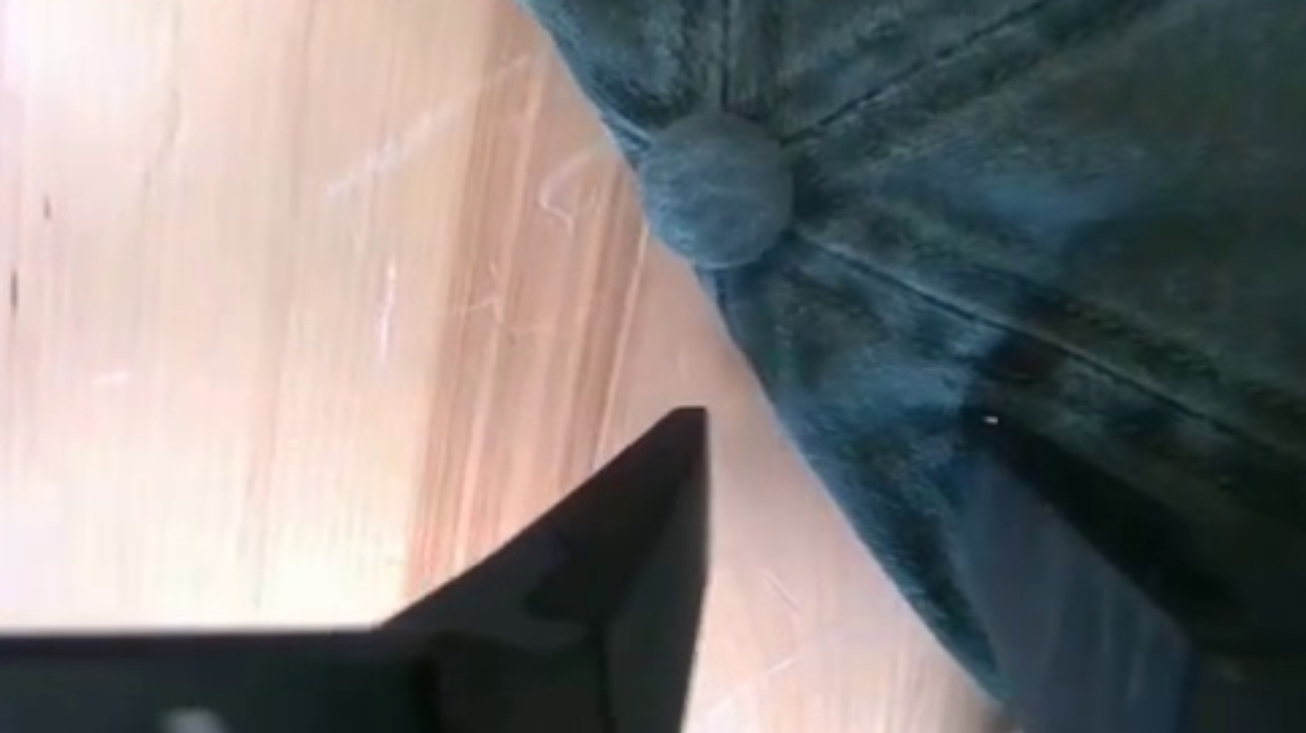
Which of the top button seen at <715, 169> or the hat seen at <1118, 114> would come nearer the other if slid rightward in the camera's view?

the top button

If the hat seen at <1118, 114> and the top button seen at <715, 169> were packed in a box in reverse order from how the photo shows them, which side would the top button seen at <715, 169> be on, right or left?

right

